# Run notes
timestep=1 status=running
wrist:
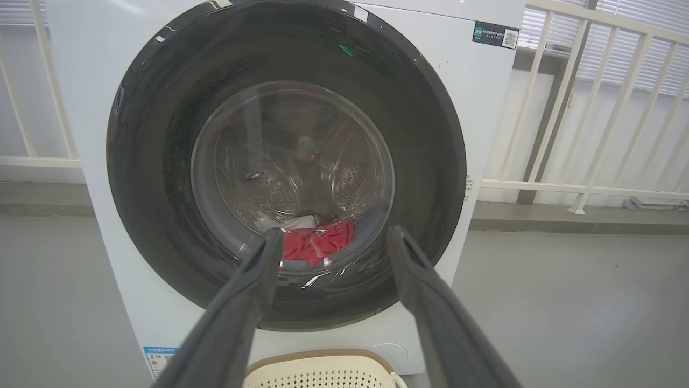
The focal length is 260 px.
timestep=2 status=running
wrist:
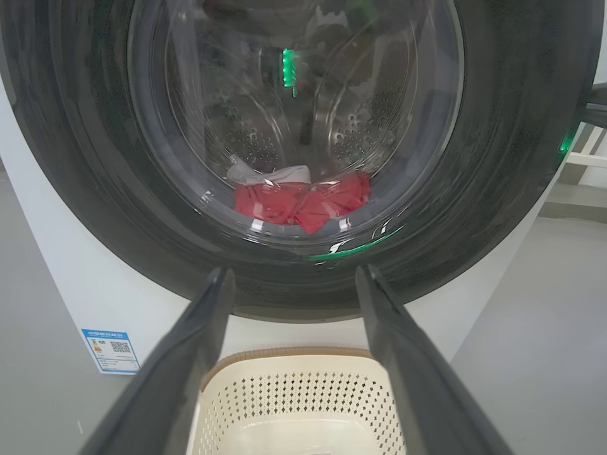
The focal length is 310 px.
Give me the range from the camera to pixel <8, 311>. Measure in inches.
21.9 in, roughly.

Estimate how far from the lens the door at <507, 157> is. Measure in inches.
Close to 11.7 in.

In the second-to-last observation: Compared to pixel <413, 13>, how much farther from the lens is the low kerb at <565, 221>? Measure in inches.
41.5 in behind.

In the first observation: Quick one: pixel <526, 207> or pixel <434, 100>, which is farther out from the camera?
I think pixel <526, 207>.

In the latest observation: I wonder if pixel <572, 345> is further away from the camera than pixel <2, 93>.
yes

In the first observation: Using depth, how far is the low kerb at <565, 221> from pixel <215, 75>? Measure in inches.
It comes to 67.7 in.

